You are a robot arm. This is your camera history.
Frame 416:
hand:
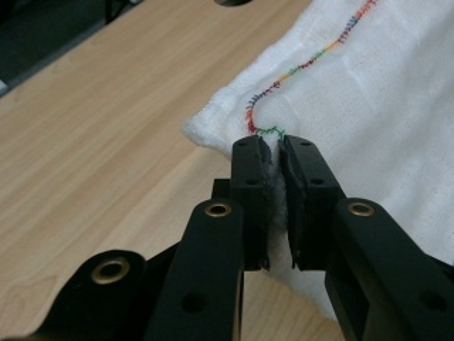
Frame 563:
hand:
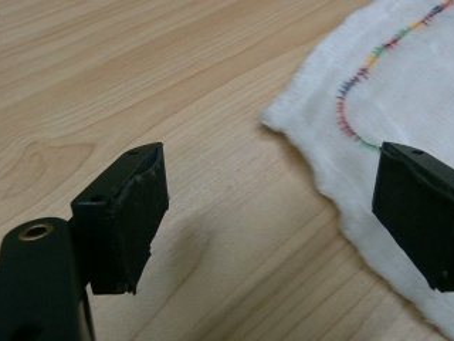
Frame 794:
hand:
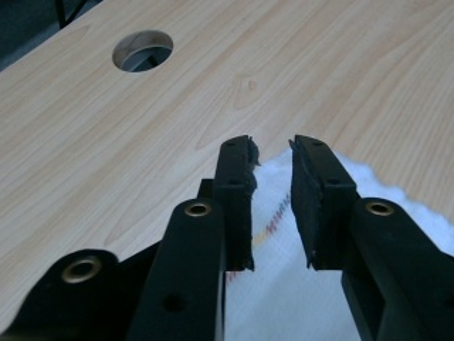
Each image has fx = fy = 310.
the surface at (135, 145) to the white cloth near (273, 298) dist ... 0.127m.
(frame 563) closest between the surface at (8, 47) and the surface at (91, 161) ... The surface at (91, 161).
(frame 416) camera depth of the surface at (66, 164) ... 0.241m.
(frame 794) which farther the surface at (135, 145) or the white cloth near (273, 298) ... The surface at (135, 145).
